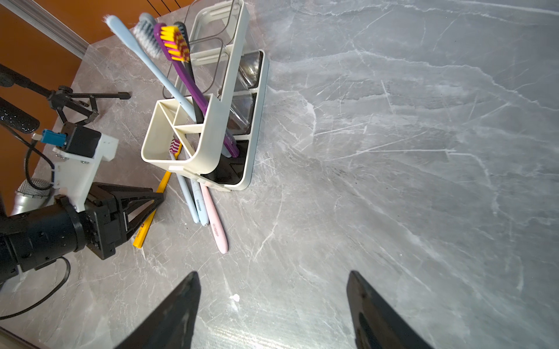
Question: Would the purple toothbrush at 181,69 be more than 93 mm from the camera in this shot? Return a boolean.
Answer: True

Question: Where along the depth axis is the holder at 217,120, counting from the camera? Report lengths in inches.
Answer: Close to 8.4 in.

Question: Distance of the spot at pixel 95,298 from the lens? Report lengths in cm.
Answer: Somewhere near 32.3 cm.

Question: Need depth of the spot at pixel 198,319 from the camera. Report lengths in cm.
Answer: I'd say 25.6 cm.

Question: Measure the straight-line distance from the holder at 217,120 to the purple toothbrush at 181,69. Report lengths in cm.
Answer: approx 5.9 cm

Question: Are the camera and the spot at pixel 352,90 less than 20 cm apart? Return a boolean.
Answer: False

